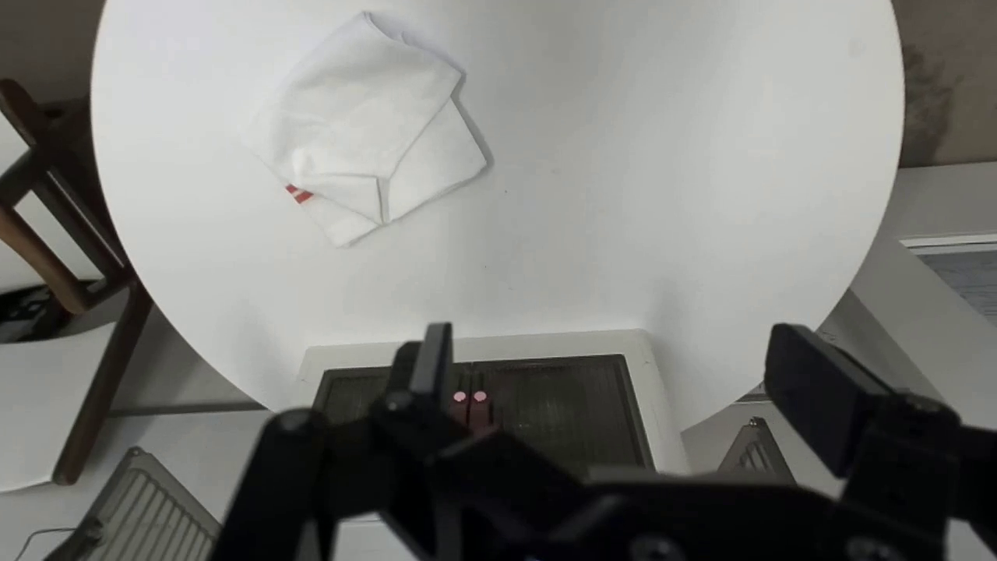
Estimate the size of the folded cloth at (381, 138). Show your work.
Physical span ≈ 20.4 cm
Edges: (311, 53), (431, 199)
Span in the image = √((431 - 311)² + (199 - 53)²) = 189 px
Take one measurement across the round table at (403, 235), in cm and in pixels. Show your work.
Physical span ≈ 95.3 cm
Edges: (121, 235), (875, 235)
Span in the image = 875 - 121 = 754 px
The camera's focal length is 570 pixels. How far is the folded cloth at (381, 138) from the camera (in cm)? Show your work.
Depth = focal length × physical span / span in the image = 570 × 20.4 / 189 = 61.5 cm
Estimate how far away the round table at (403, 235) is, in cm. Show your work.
Depth = focal length × physical span / span in the image = 570 × 95.3 / 754 = 72.0 cm
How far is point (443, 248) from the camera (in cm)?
74.2
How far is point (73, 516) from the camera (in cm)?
108.8
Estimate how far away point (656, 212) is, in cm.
70.2
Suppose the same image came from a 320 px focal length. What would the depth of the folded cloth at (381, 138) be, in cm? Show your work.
Depth = focal length × physical span / span in the image = 320 × 20.4 / 189 = 34.5 cm
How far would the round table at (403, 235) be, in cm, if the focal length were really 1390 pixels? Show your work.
Depth = focal length × physical span / span in the image = 1390 × 95.3 / 754 = 175.7 cm
